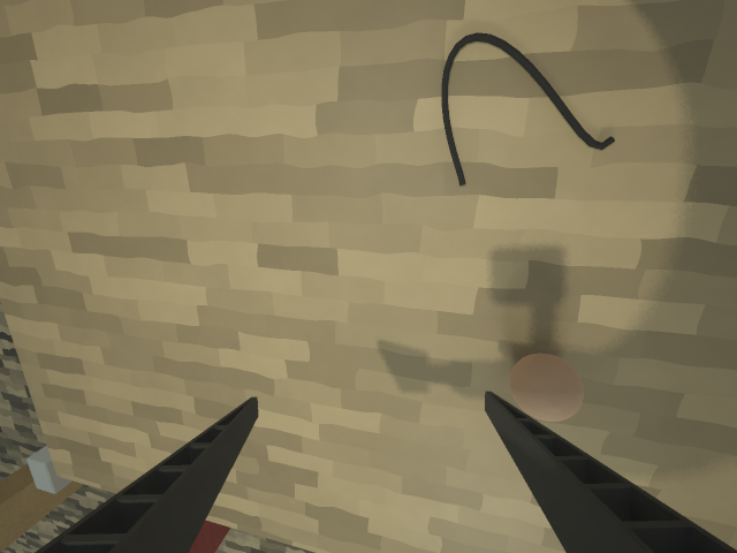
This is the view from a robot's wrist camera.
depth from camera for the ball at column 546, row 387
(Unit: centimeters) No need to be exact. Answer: about 25 cm
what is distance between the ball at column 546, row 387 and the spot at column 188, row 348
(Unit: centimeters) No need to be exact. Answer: about 40 cm
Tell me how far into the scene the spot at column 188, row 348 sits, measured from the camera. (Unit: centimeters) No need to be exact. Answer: about 40 cm
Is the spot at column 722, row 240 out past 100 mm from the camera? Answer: yes
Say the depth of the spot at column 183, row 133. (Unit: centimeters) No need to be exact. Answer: about 32 cm
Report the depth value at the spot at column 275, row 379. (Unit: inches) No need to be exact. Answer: about 15 in
